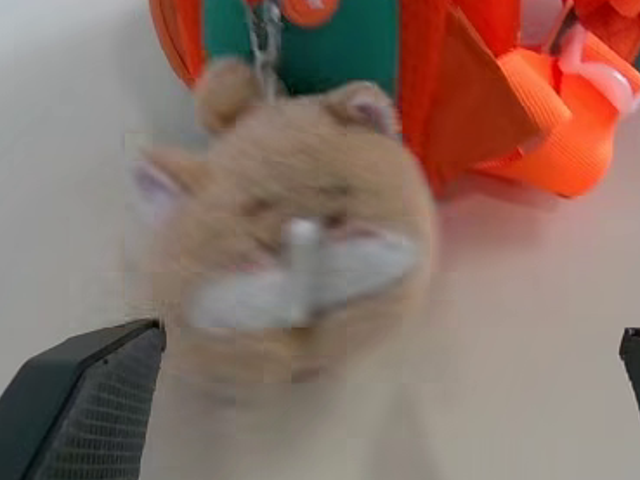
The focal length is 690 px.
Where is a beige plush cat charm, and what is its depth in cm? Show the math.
Location: (295, 229)
Edge pixels: (153, 238), (427, 192)
Apparent size = sqrt((427 - 153)**2 + (238 - 192)**2) = 278 px
Actual size ~ 5.8 cm
Distance from the camera = focal length * actual size / apparent size = 690 * 5.8 / 278 = 14.4 cm
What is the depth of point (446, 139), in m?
0.184
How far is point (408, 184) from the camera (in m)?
0.143
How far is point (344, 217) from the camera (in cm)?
13.5
